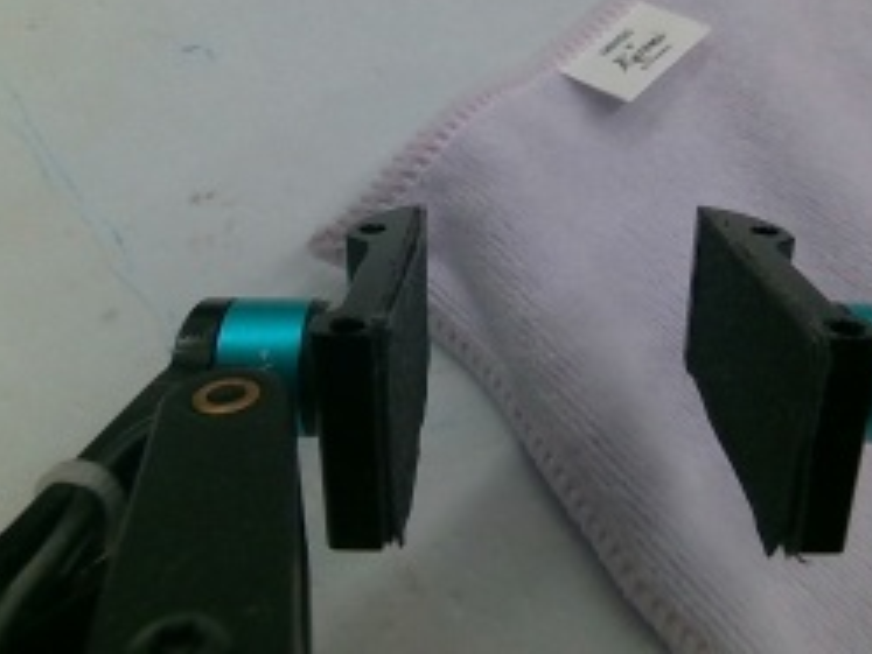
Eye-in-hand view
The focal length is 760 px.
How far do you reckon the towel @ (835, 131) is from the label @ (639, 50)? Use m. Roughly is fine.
0.04 meters
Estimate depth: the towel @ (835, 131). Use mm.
158 millimeters
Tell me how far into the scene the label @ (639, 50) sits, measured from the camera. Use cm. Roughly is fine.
16 centimeters
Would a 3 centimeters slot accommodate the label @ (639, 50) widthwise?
yes
